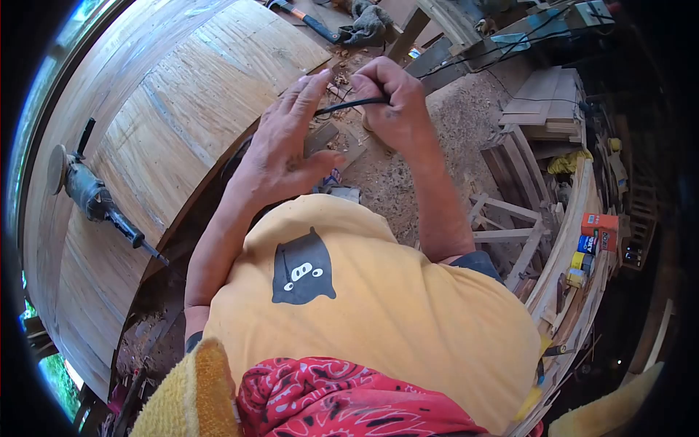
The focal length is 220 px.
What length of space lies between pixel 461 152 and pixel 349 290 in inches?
67.83

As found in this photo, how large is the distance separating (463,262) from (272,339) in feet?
0.845

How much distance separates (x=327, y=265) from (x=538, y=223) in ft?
3.994

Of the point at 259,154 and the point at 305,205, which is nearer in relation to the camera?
the point at 259,154

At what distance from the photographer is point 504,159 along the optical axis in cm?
142.1

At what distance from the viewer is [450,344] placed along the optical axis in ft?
0.474

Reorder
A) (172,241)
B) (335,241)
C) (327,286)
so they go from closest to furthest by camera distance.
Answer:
(327,286) → (335,241) → (172,241)

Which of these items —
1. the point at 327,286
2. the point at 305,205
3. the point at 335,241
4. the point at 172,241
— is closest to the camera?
the point at 327,286

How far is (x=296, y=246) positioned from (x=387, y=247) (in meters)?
0.111

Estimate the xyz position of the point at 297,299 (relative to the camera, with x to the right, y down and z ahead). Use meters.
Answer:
(-0.052, 0.078, 0.203)

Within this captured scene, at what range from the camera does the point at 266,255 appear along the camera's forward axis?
27.8 cm

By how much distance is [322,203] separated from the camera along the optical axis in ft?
1.180

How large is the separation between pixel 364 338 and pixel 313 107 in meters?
0.221

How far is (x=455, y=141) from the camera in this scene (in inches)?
60.63

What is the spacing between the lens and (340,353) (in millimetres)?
143

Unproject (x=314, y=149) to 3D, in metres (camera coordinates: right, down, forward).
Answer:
(-0.224, -0.430, 1.311)

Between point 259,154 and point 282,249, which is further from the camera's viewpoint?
point 282,249

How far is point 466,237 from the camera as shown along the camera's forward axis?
31.8 cm

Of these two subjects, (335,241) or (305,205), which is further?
(305,205)

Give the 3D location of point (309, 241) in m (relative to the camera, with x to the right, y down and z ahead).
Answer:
(-0.050, 0.027, 0.270)

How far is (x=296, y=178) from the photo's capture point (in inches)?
8.94

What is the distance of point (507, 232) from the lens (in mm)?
1173

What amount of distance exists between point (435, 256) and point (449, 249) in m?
0.033
